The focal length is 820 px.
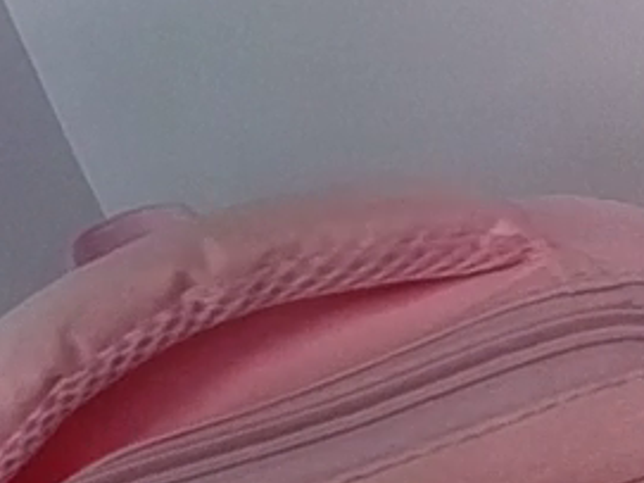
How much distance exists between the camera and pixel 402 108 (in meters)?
0.543

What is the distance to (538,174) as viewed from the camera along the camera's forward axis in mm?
517

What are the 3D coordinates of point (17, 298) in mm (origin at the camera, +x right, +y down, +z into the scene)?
(-293, 58, 755)

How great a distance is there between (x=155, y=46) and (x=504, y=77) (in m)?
0.295

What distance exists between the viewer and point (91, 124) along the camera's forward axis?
74.6 centimetres

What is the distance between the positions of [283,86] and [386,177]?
0.325ft

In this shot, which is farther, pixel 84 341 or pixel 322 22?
pixel 322 22

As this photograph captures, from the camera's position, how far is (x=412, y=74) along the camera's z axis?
1.715ft

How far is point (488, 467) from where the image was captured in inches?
4.58

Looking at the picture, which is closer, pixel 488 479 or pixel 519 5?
pixel 488 479

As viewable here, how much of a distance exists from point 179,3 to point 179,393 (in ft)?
1.680

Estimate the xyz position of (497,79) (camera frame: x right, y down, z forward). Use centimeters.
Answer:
(10.9, -9.8, 49.1)

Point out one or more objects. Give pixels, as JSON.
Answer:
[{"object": "mesh carry handle", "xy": [267, 279]}]

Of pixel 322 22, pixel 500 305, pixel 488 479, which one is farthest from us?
pixel 322 22

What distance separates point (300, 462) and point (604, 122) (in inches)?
15.89

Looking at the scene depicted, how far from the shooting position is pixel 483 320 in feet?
0.443

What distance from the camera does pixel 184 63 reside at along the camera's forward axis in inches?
24.81

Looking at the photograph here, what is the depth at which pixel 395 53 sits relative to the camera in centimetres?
52.0
